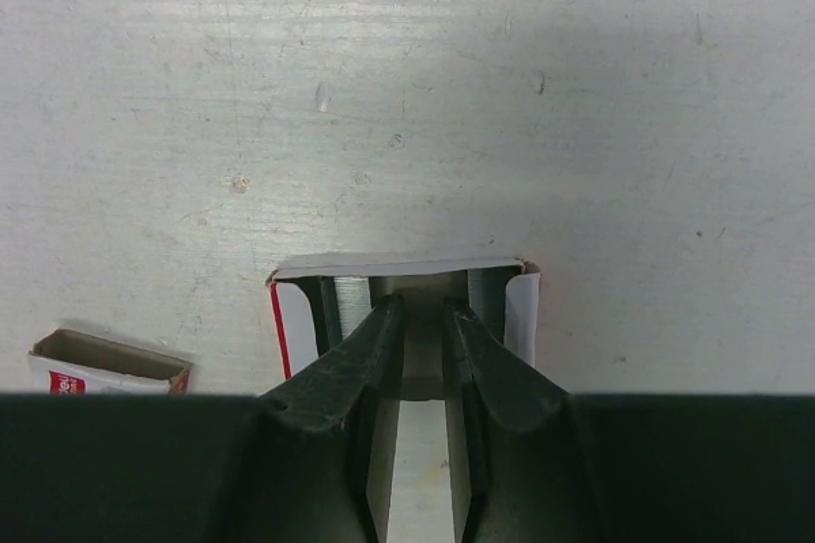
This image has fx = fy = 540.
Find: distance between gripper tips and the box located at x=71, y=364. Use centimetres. Close to 9.7cm.
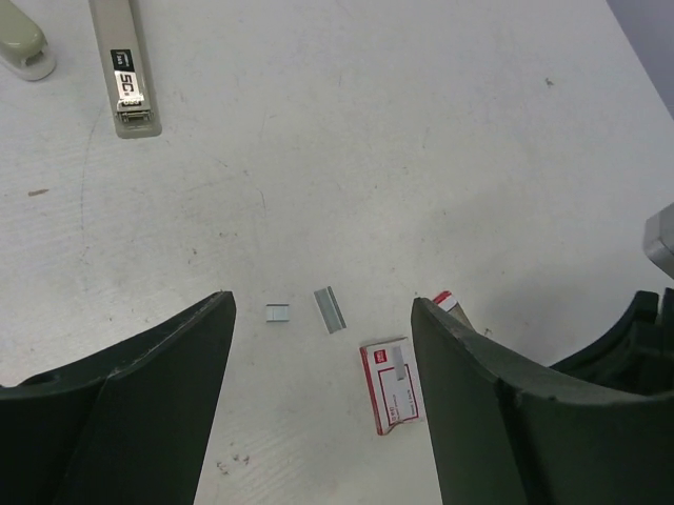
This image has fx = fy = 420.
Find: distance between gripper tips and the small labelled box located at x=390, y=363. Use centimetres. Close to 19.3cm.
